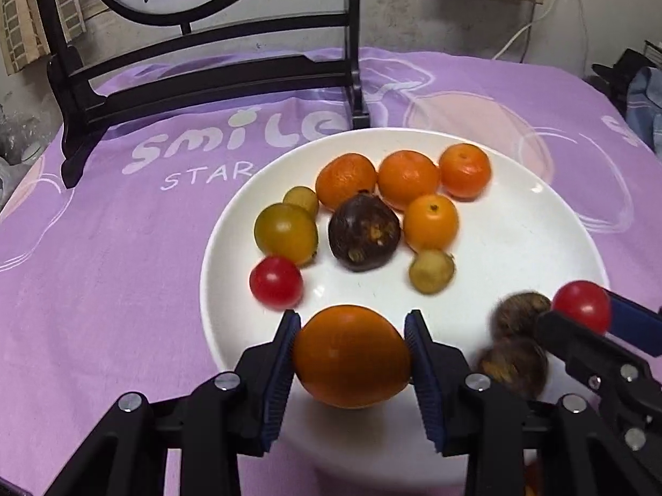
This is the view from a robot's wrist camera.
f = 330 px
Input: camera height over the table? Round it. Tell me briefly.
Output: The lens's height over the table is 18 centimetres.
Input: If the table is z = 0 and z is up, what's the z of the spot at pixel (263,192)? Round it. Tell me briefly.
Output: The spot at pixel (263,192) is 2 centimetres above the table.
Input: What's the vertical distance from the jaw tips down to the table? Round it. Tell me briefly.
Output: The fingertips are 5 centimetres off the table.
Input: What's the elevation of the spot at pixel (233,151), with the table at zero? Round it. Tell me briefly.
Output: Relative to the table, the height of the spot at pixel (233,151) is 0 centimetres.
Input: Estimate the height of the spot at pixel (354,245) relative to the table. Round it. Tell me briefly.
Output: The spot at pixel (354,245) is 2 centimetres above the table.
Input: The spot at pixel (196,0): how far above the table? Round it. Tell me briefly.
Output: Relative to the table, the height of the spot at pixel (196,0) is 13 centimetres.
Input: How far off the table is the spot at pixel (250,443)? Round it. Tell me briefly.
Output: Relative to the table, the height of the spot at pixel (250,443) is 10 centimetres.
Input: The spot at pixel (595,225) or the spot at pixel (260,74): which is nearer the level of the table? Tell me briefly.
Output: The one that's lower is the spot at pixel (595,225).
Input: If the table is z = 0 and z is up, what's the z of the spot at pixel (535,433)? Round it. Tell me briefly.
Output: Relative to the table, the height of the spot at pixel (535,433) is 10 centimetres.
